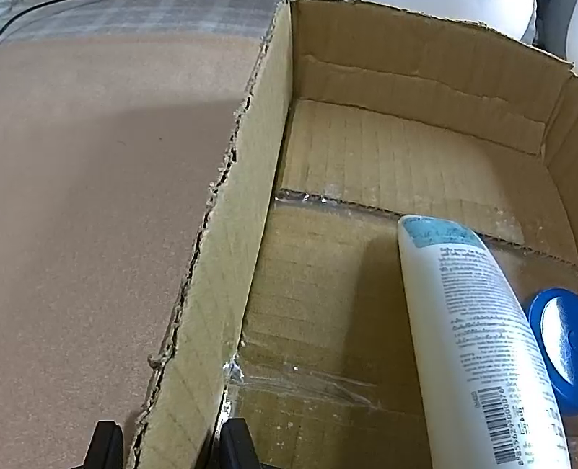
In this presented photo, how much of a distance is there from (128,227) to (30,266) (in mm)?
44

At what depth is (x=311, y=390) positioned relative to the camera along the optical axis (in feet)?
0.44

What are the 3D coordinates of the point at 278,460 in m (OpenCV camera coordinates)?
(-0.001, 0.065, 0.117)

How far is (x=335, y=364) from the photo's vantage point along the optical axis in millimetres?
141

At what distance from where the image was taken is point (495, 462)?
0.09 meters

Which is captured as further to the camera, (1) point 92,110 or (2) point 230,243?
(1) point 92,110

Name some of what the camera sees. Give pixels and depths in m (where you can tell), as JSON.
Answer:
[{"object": "cardboard box", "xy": [201, 302], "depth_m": 0.094}, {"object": "white lotion tube", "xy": [483, 374], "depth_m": 0.110}, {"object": "round blue lid", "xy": [571, 337]}]

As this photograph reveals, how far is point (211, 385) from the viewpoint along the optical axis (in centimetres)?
11.1

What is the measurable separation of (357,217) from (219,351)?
3.59 inches

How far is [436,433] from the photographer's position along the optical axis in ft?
0.35

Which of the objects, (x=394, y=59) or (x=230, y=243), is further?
(x=394, y=59)

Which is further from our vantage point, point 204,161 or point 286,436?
point 204,161

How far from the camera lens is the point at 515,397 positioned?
0.342 feet

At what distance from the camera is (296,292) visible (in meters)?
0.16

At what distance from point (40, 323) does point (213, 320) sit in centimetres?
7.9

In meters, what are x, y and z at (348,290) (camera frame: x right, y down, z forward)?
(0.022, 0.020, 0.160)

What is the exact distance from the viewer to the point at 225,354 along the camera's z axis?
12.4 cm

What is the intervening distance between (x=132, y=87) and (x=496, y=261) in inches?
8.37
